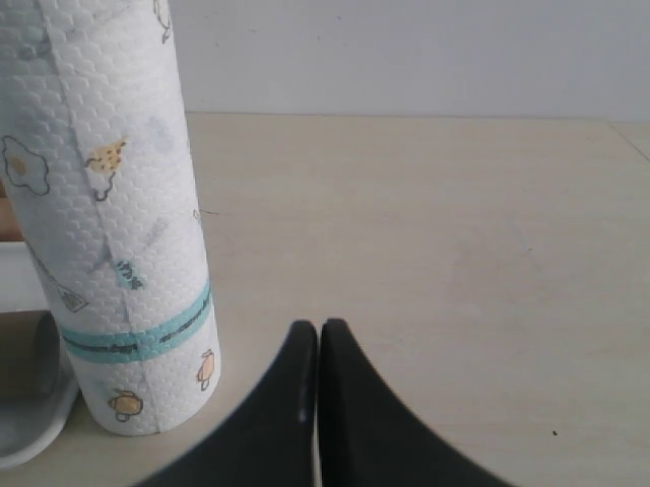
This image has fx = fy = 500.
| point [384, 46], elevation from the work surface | 9.3 cm |
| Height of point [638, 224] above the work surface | 0.0 cm |
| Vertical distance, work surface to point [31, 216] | 14.6 cm |
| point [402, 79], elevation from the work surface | 5.2 cm |
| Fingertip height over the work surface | 17.1 cm |
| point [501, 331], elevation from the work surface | 0.0 cm |
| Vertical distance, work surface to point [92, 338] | 7.8 cm |
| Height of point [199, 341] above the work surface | 5.0 cm |
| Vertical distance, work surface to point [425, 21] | 12.3 cm |
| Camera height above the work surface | 26.6 cm |
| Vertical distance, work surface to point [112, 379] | 4.9 cm |
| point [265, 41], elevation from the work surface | 9.6 cm |
